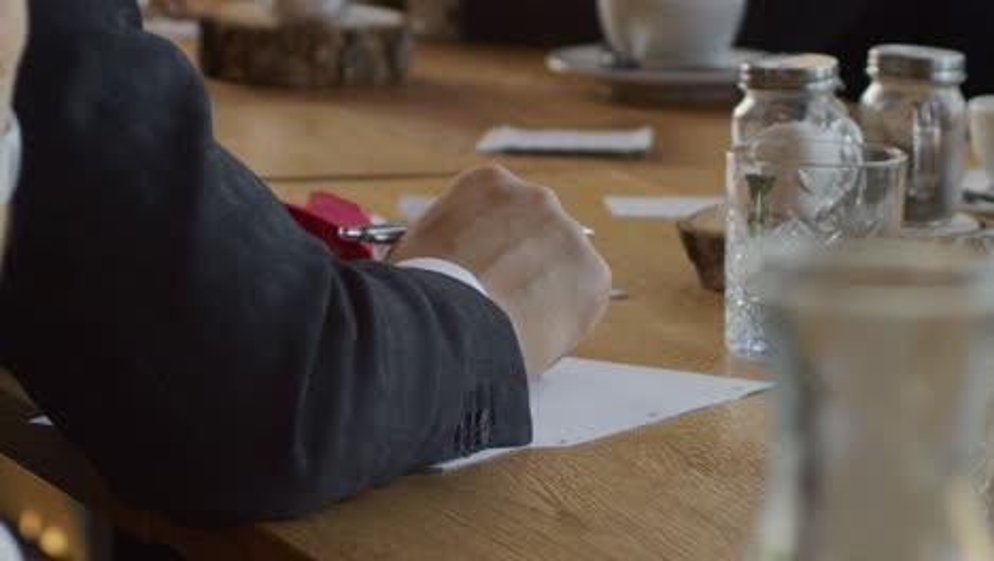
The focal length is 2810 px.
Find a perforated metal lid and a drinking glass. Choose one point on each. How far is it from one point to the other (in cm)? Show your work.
Perforated metal lid: pixel (791, 73), depth ~ 144.9 cm
Drinking glass: pixel (799, 213), depth ~ 129.1 cm
Difference across the image ~ 7.7 cm
Depth difference = 144.9 - 129.1 = 15.8 cm
Total distance = sqrt(difference across the image**2 + depth difference**2) = sqrt(7.7**2 + 15.8**2) = 17.6 cm
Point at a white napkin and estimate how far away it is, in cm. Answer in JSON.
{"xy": [566, 141], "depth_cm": 182.5}
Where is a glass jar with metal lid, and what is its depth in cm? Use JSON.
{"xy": [920, 124], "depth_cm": 150.7}
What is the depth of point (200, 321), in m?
1.088
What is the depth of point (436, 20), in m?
2.567
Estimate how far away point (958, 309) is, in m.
0.742
